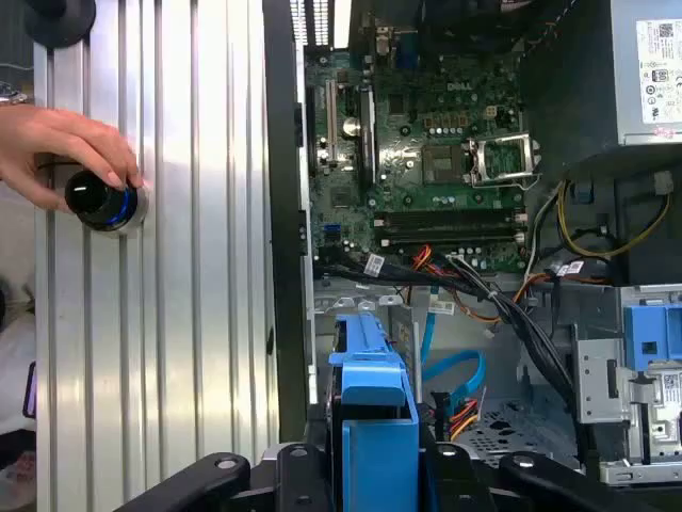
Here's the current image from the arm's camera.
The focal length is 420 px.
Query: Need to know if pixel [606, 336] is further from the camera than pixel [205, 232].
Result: No
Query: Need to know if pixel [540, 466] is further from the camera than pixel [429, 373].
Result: No
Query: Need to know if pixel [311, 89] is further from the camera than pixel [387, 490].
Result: Yes
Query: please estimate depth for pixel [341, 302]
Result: The depth is 0.310 meters.
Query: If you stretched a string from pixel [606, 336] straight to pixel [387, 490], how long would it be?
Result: ~0.287 meters
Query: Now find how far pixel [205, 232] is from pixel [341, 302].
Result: Around 0.224 meters.
